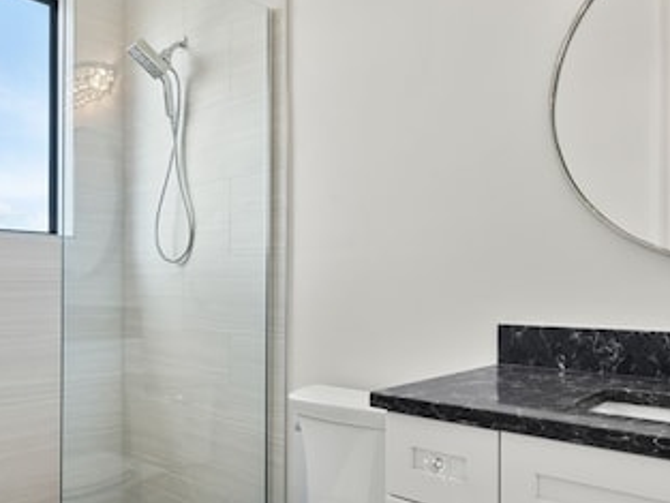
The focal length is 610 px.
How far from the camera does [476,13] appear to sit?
1.65m

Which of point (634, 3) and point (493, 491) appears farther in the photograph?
point (634, 3)

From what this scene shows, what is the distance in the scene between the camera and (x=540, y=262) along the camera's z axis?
1500 millimetres

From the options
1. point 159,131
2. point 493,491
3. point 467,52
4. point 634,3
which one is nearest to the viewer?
point 493,491

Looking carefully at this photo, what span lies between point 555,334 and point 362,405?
20.8 inches

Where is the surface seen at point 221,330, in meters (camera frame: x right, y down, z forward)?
(-0.39, 0.28, 2.06)

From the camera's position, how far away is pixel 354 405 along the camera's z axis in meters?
1.61

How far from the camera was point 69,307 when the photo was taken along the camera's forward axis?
1.71 m

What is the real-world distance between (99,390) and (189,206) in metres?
0.65

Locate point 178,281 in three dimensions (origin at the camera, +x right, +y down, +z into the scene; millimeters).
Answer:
(-515, 104, 2001)

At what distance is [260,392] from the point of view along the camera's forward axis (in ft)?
6.90

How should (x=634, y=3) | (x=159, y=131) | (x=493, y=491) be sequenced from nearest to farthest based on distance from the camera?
(x=493, y=491) → (x=634, y=3) → (x=159, y=131)

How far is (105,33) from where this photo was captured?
189cm

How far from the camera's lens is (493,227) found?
159 cm

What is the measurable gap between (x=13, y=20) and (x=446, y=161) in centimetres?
198

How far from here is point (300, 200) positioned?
6.81 ft

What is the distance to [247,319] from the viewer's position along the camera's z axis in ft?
6.90

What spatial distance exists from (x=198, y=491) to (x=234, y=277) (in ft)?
2.41

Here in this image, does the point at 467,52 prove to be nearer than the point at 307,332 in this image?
Yes

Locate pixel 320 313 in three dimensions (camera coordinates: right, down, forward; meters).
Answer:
(-0.05, 0.21, 2.00)

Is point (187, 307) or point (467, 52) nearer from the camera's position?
point (467, 52)

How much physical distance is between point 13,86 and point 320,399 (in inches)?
74.0

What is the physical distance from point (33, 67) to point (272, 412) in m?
1.76
